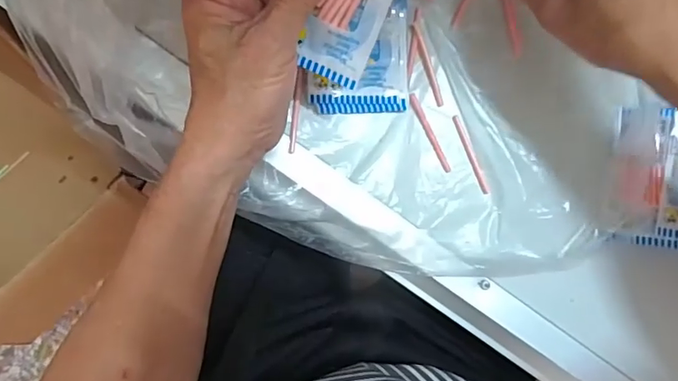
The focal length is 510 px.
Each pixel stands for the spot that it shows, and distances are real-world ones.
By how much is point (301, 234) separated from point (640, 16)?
24.7cm

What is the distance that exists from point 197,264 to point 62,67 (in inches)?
6.55

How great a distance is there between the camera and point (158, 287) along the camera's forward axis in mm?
295

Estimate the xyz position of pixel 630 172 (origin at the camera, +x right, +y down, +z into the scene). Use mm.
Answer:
(218, -14, 381)

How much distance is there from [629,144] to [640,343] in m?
0.16

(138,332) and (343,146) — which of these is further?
(343,146)

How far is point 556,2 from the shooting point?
0.948 feet

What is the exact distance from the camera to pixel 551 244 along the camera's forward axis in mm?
383

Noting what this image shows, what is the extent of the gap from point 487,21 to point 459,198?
13.5 centimetres

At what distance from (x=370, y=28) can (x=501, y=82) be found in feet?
0.47

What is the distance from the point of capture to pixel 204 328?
34.4 centimetres

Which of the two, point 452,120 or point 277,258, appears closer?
point 452,120

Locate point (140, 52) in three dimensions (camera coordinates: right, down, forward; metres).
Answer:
(-0.137, -0.095, 0.351)

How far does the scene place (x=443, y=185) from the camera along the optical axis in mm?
381

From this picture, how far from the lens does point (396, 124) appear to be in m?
0.38

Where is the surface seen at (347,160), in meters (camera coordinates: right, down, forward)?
(0.006, -0.022, 0.373)

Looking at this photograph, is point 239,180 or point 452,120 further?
point 452,120

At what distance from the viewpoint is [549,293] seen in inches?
15.56

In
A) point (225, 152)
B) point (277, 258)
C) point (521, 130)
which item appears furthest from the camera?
point (277, 258)

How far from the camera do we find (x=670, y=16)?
25.6cm

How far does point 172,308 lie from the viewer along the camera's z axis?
0.30 m

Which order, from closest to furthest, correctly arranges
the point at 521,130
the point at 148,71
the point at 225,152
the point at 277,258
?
the point at 225,152 → the point at 148,71 → the point at 521,130 → the point at 277,258

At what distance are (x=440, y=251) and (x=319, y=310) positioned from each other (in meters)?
0.13
